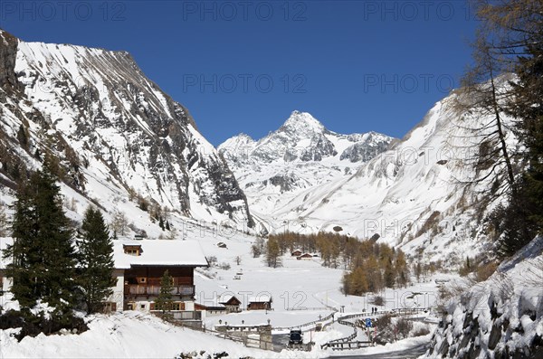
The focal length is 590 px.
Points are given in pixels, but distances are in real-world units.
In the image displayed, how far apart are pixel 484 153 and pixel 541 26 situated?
5.99 m

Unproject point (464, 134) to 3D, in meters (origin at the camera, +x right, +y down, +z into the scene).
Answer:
(7.01, -1.64, 21.56)

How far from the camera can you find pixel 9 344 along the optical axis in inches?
920

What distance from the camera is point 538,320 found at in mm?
11984

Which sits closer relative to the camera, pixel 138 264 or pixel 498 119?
pixel 498 119

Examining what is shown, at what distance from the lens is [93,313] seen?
98.4ft

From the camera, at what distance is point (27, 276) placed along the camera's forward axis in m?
26.3

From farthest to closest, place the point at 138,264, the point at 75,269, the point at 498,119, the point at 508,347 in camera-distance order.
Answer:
the point at 138,264 → the point at 75,269 → the point at 498,119 → the point at 508,347

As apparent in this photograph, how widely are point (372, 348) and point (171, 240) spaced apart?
27.9 m

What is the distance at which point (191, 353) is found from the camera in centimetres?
3045

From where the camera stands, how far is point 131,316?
31.5 m

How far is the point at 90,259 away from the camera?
35625 millimetres

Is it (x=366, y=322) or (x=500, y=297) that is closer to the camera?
(x=500, y=297)

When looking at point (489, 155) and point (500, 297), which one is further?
point (489, 155)

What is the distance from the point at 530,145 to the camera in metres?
17.6

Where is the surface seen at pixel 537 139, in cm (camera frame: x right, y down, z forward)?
(738, -111, 1652)

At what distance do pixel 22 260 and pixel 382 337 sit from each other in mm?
43000

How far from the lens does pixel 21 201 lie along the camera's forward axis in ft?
90.0

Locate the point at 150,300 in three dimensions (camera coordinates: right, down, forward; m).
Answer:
(-11.52, 11.56, 56.69)

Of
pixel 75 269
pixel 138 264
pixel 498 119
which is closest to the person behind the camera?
pixel 498 119

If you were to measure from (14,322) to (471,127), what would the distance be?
20.1 m

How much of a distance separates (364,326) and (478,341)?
5666 cm

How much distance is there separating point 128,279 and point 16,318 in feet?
108
